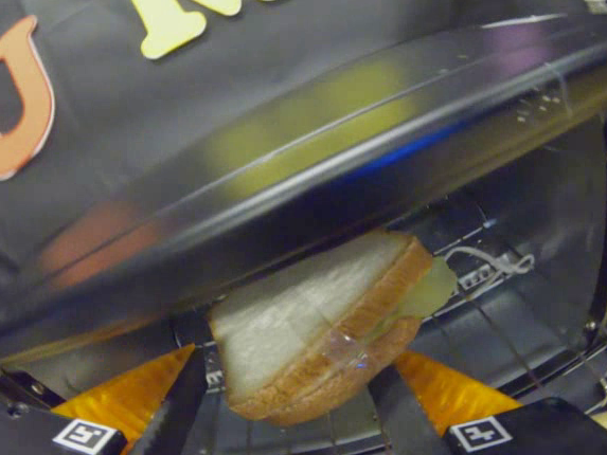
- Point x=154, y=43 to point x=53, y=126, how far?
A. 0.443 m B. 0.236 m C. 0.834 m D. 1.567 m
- B
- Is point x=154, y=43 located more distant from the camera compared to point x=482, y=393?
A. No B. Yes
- B
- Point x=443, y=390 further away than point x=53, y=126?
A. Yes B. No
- B
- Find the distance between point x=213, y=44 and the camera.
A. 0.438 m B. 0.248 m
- A
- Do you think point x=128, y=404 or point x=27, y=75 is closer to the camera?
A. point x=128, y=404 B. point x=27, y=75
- A
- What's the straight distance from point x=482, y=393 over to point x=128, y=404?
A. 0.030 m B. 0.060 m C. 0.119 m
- C
